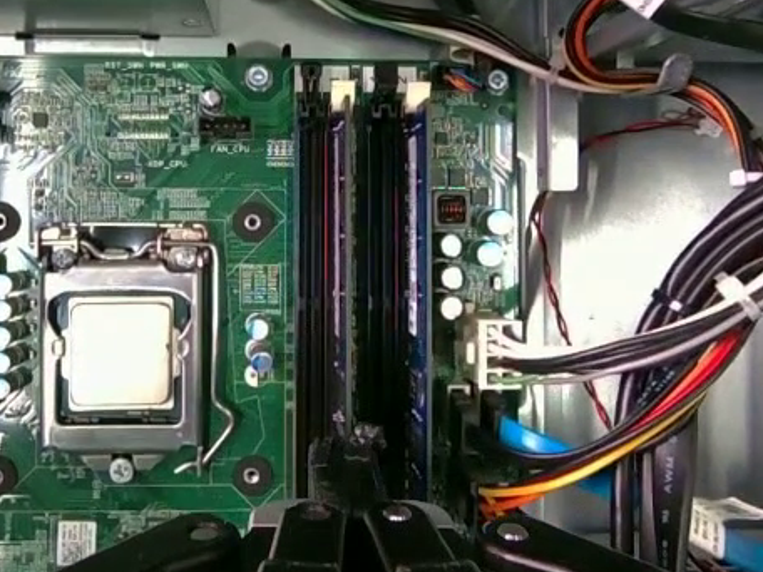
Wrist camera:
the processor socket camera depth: 19.1 cm
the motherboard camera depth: 19.8 cm
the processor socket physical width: 3.1 cm
